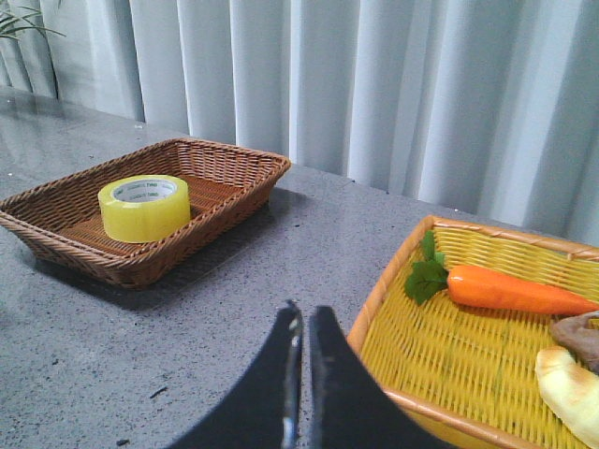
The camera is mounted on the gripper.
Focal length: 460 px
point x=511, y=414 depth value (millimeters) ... 361
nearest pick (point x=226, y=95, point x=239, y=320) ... point x=239, y=320
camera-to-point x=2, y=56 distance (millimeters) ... 1318
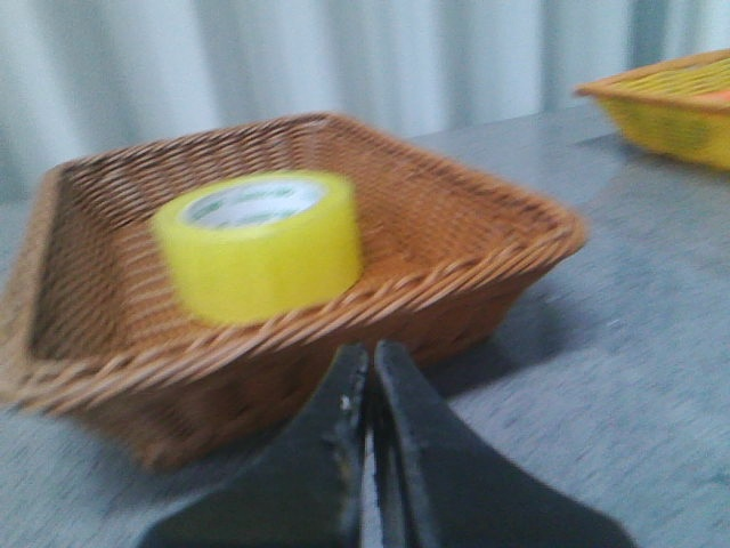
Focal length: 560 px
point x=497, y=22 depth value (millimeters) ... 694
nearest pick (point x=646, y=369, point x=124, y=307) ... point x=646, y=369
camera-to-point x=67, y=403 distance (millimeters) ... 167
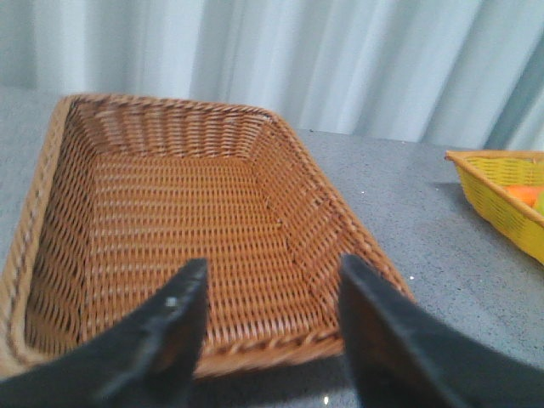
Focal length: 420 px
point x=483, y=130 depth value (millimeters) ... 775
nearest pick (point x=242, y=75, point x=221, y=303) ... point x=221, y=303
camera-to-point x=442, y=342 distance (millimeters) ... 70
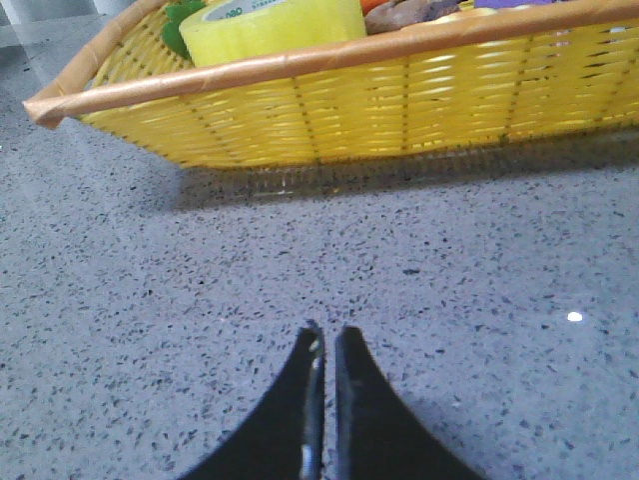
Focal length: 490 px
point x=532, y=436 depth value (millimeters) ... 132
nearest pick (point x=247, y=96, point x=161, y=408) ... point x=161, y=408
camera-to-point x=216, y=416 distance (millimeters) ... 150
